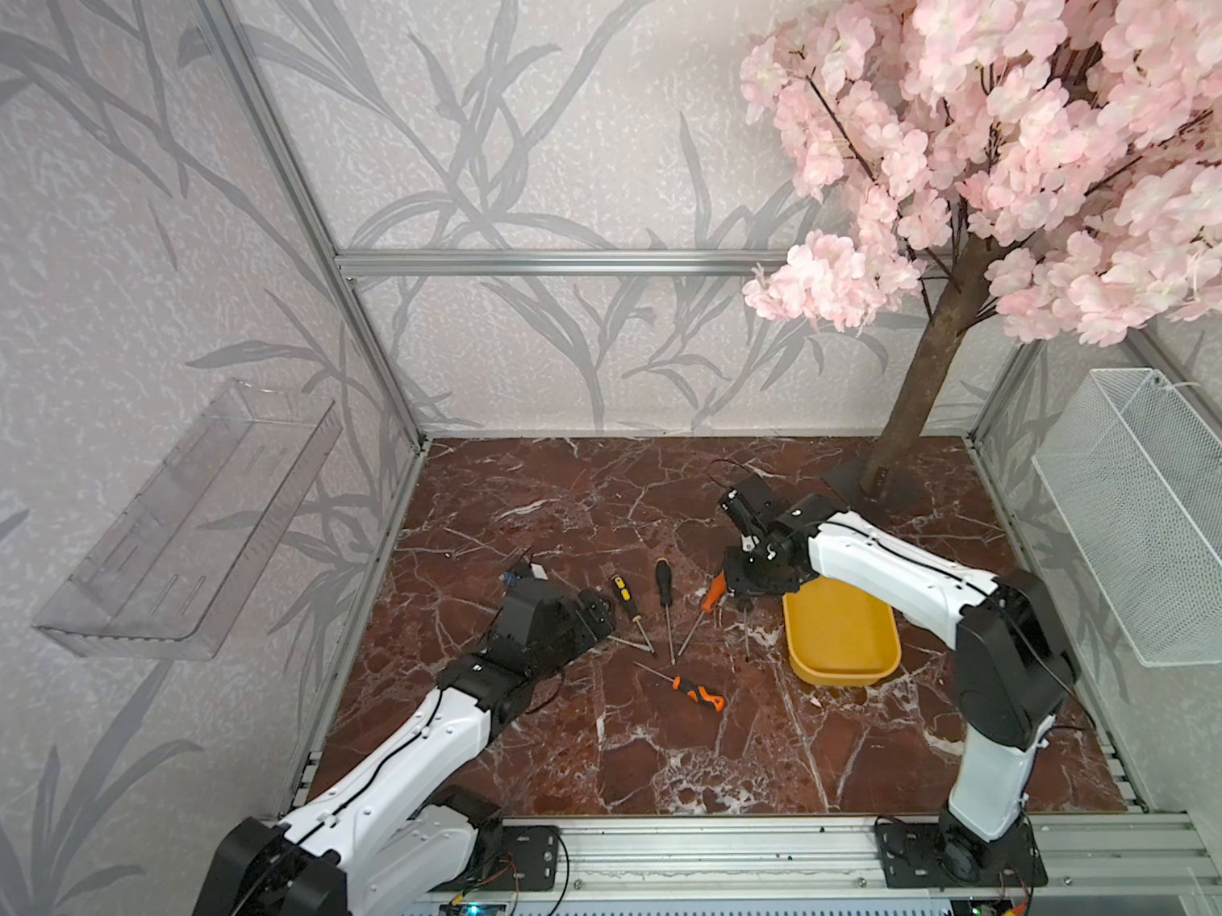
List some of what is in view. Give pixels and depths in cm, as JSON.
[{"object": "orange black stubby screwdriver", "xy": [716, 703], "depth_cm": 85.8}, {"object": "black yellow handle screwdriver", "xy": [620, 583], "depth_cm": 98.4}]
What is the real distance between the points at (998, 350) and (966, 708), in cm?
83.3
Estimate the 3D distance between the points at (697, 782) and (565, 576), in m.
0.389
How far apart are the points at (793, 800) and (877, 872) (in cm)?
12.5
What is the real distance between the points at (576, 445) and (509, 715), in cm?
69.3
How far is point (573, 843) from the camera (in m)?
0.790
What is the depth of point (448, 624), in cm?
96.0
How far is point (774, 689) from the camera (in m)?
0.892
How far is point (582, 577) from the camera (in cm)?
101.8
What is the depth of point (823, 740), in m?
0.846
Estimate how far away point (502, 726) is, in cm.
61.0
